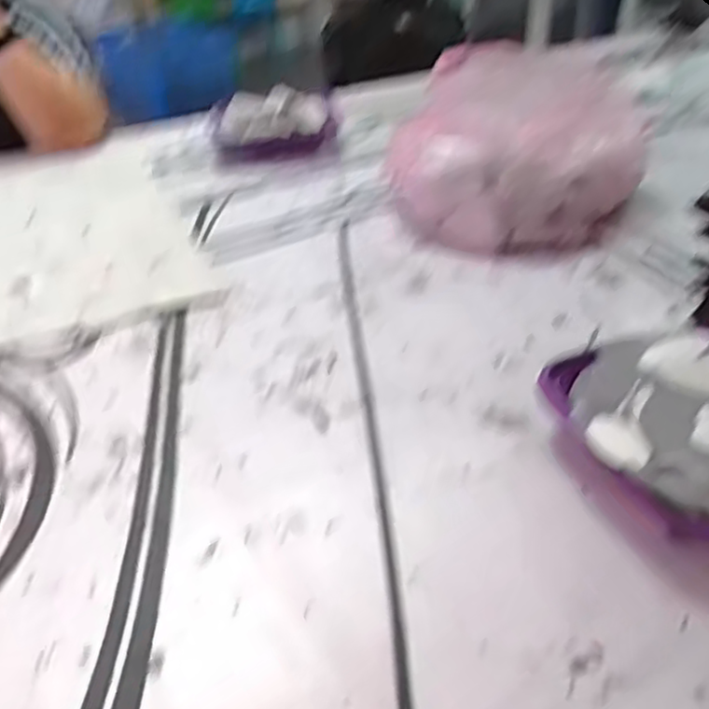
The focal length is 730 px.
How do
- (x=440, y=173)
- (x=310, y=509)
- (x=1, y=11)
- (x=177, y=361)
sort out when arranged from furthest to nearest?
(x=1, y=11)
(x=440, y=173)
(x=177, y=361)
(x=310, y=509)

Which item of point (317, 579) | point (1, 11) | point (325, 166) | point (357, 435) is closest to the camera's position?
point (317, 579)

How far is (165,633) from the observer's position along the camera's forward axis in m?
0.41

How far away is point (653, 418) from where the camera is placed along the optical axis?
0.46 m

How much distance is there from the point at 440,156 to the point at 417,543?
438 mm

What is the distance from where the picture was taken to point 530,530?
46.9 cm

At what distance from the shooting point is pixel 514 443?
0.52 meters

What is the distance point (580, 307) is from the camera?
67.9 centimetres

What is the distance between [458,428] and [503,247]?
28.3 cm

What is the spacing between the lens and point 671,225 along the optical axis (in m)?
0.75

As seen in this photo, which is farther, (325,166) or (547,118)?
(325,166)

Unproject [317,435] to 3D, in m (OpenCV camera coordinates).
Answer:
(-0.027, 0.060, 0.544)

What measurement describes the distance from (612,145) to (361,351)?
1.159 ft

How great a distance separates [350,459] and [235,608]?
140mm

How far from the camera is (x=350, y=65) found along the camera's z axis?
1.73 meters

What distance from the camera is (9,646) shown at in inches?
16.23

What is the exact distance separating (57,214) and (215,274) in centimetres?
28.2

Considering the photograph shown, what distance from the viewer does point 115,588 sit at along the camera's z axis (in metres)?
0.44

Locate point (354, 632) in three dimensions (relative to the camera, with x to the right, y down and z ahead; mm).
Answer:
(0, 153, 404)

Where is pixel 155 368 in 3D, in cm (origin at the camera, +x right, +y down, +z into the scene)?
(-16.8, 1.2, 61.7)

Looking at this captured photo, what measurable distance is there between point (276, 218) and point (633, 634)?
591 millimetres

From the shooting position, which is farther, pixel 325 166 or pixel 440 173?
pixel 325 166

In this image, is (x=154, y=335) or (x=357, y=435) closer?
(x=357, y=435)
